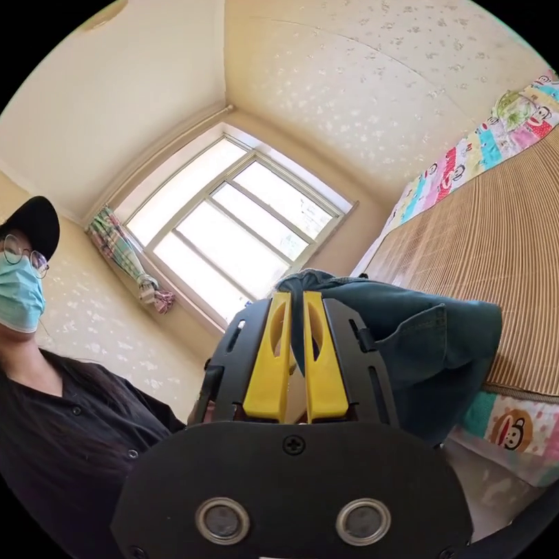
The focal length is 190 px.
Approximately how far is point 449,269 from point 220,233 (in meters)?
1.782

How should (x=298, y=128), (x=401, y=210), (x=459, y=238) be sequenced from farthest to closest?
(x=298, y=128) > (x=401, y=210) > (x=459, y=238)

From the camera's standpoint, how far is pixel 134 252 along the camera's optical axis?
1.403m

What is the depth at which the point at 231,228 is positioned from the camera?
180.9 centimetres

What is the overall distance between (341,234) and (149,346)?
5.590ft

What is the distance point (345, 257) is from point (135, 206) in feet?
7.453

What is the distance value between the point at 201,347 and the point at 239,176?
1757mm

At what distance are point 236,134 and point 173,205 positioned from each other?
1.110 meters

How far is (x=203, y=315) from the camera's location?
4.786ft

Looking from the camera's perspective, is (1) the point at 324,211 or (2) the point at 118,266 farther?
(1) the point at 324,211

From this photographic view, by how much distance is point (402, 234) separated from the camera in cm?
83.3

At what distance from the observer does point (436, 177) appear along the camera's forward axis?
32.66 inches

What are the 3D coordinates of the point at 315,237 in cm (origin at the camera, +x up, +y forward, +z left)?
(41.9, 186.1, -35.1)

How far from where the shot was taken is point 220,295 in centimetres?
165.0

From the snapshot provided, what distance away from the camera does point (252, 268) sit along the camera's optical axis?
173.5cm

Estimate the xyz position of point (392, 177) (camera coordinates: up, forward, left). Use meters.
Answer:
(0.925, 1.411, -0.972)

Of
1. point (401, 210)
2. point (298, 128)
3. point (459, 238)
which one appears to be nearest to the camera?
point (459, 238)

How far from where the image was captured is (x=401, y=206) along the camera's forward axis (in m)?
1.138

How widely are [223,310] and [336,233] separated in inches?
46.98

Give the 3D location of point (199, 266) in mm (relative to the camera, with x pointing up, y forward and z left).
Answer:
(125, 1707, 732)

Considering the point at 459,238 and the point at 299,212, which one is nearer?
the point at 459,238

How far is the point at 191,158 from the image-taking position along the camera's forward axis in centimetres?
195.3

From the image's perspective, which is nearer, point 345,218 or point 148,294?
point 148,294
